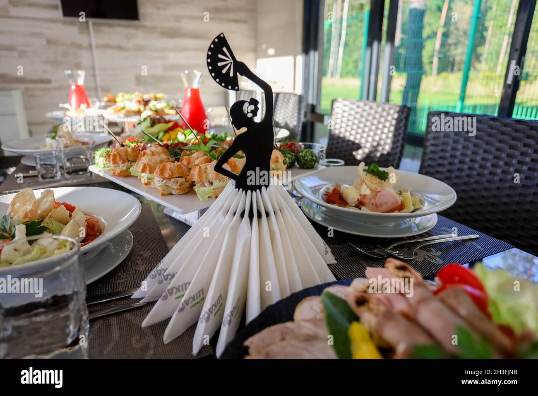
> Of the black placemat @ [423, 255] and the folded white napkin @ [235, 264], which one is farther from the camera?
black placemat
> How long would a straight line from the folded white napkin @ [235, 264] to the cutlery set @ [413, 250] be? (Unit: mm)
261
